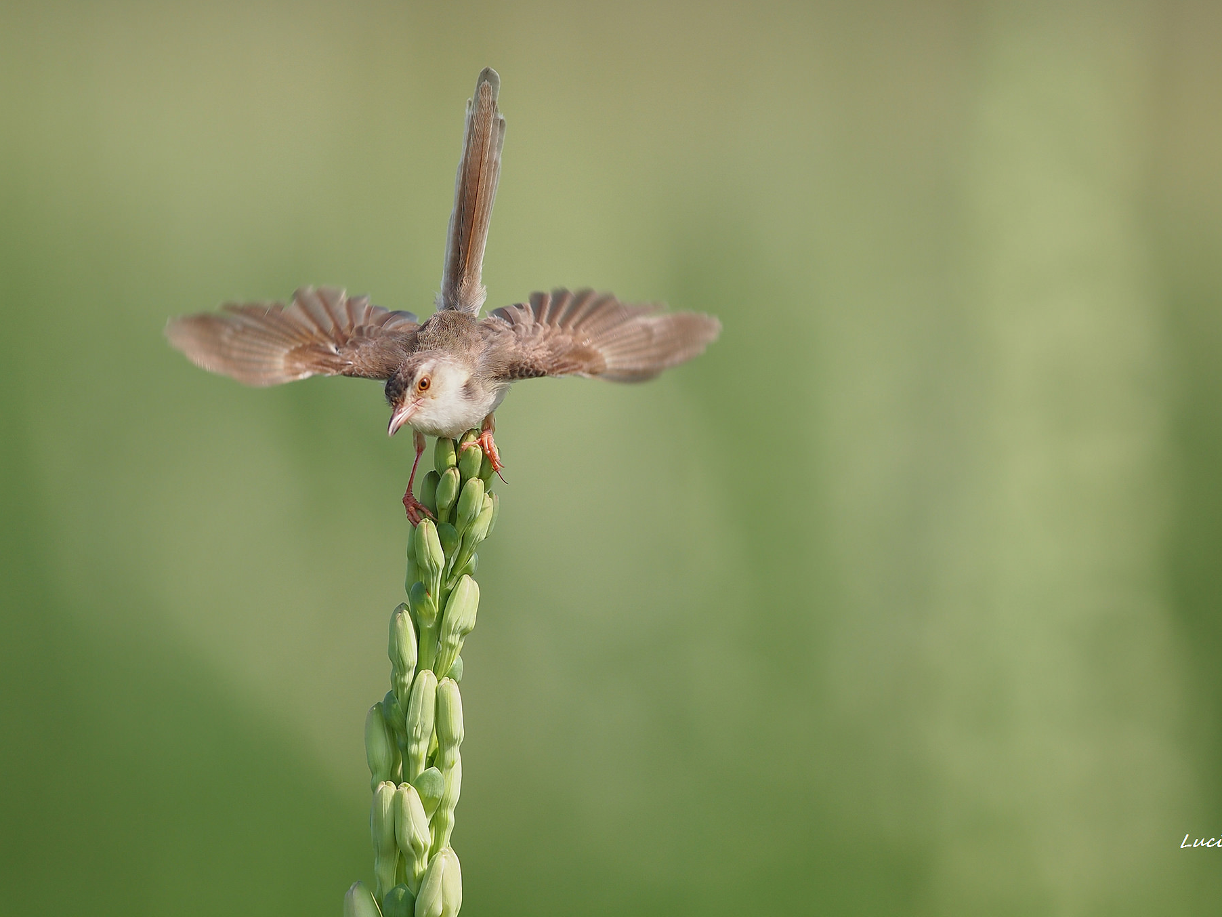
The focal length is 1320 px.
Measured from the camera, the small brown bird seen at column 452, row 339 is 39.9 cm away.
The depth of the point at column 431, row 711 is 29.1 cm.
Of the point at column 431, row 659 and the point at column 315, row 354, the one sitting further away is the point at column 315, row 354.
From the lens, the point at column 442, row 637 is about 30.3 cm away.
